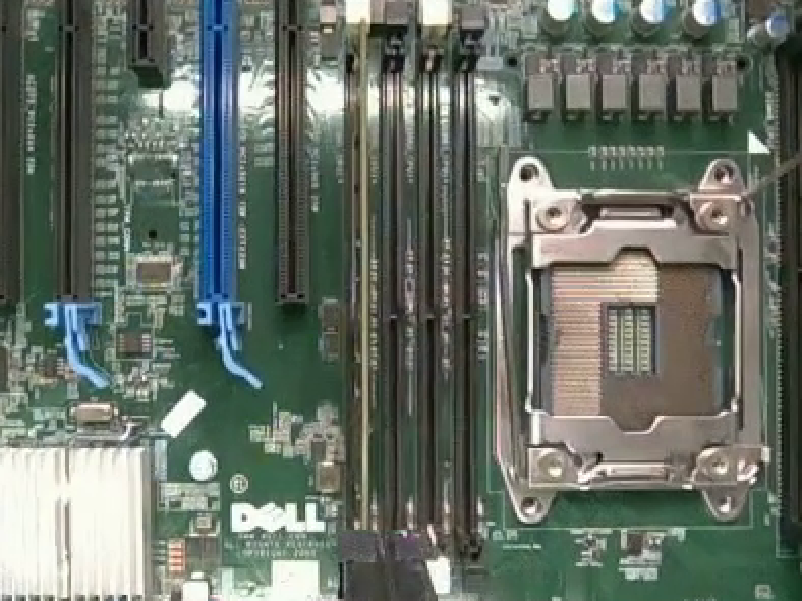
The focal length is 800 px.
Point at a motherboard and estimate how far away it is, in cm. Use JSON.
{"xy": [385, 221], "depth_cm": 22.7}
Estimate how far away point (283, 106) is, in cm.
22.5
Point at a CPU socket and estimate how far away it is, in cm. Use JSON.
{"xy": [629, 300], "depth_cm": 22.6}
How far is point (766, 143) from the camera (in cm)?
23.0
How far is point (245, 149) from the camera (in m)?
0.228
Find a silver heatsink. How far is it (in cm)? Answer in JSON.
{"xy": [64, 510], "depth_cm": 22.0}
